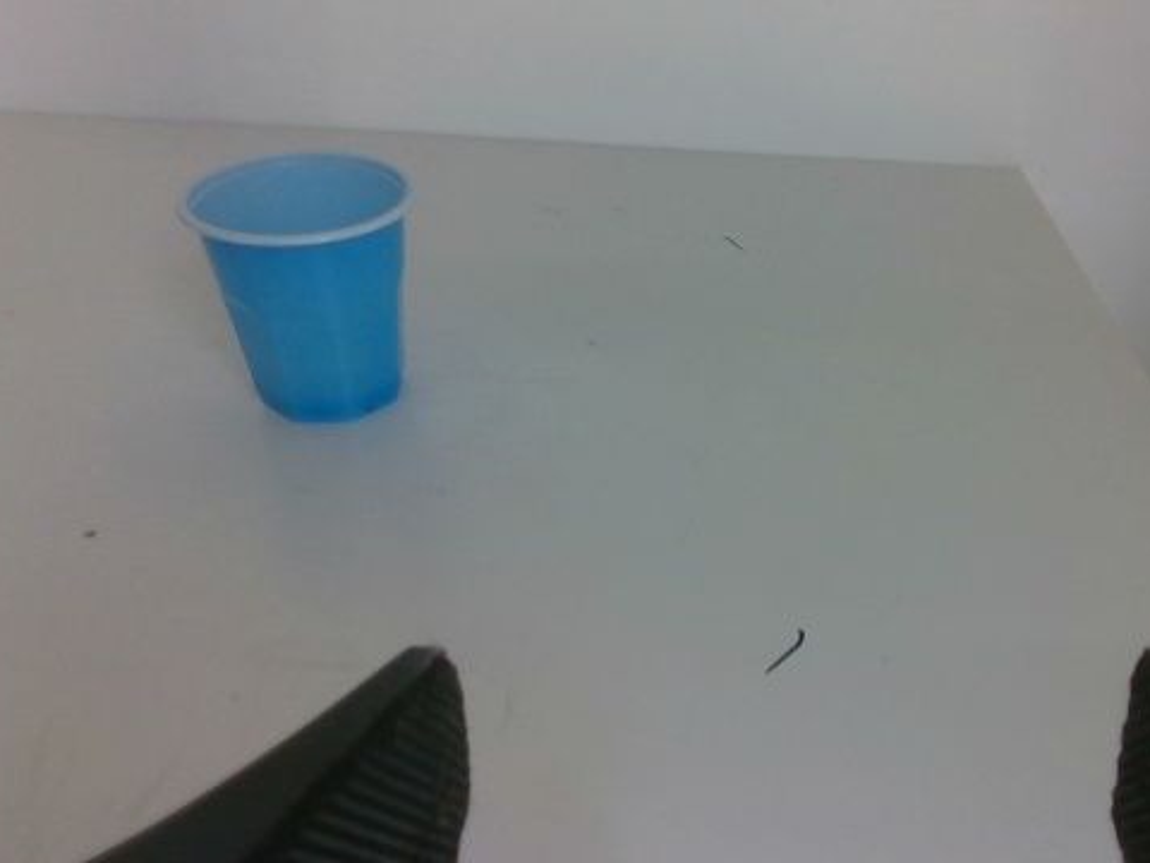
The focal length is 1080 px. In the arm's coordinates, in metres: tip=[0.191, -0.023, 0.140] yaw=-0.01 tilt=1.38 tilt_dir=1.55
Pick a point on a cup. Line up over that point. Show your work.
Cup: pixel (298, 214)
Going straight down, the gripper lands: below the image
Gap right in the image ≈ -0.159 m
Gap up in the image ≈ 0.273 m
Image right, in the arm's axes = (cos(yaw), sin(yaw)) = (cos(-0.01), sin(-0.01)) = (1.000, -0.010)
Image up, in the arm's axes = (-sin(yaw), cos(yaw)) = (0.010, 1.000)
Move = gap right × image right + gap up × image up = -0.159 × (1.000, -0.010) + 0.273 × (0.010, 1.000) = (-0.156, 0.275) m
New position = tip + move = (0.191, -0.023) + (-0.156, 0.275) = (0.035, 0.252) m
Length of the move = √((-0.156)² + 0.275²) = 0.316 m
Already lined up (within 0.02 m)? 0.316 ≥ 0.02, so no
